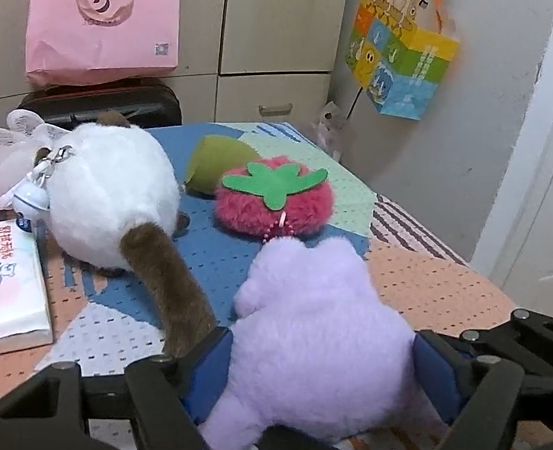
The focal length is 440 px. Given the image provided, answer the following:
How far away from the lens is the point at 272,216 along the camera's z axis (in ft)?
0.79

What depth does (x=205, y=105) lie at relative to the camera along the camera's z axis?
1.10 m

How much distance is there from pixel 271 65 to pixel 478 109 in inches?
22.45

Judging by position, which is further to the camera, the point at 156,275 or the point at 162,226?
the point at 162,226

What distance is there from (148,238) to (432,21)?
0.81m

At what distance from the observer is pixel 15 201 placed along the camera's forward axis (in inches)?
7.30

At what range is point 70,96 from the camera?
791 millimetres

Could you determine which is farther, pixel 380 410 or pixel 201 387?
pixel 380 410

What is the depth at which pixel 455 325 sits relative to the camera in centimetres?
21.6

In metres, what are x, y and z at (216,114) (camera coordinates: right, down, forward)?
(-0.157, -0.287, 1.129)

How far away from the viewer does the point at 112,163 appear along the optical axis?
0.19 meters

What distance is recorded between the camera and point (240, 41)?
1041mm

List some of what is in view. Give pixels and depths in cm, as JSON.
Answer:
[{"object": "purple plush", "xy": [316, 344], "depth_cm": 14.1}, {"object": "pink bag", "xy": [105, 19], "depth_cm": 75.9}, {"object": "strawberry plush", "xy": [277, 204], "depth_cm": 23.9}]

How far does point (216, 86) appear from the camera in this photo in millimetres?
1080

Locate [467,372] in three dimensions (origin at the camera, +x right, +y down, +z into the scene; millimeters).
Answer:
(48, 37, 101)

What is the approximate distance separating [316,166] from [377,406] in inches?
9.56

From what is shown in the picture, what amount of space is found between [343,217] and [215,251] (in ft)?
0.31

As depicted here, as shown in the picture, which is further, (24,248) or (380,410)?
(24,248)
